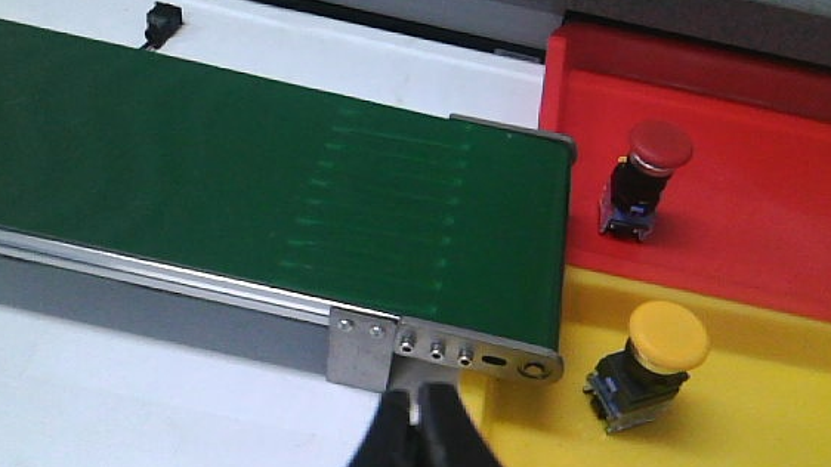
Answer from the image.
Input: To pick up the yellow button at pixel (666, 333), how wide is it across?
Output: Roughly 0.04 meters
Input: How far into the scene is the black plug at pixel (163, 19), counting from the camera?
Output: Roughly 0.56 meters
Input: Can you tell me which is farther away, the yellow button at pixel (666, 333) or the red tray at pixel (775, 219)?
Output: The red tray
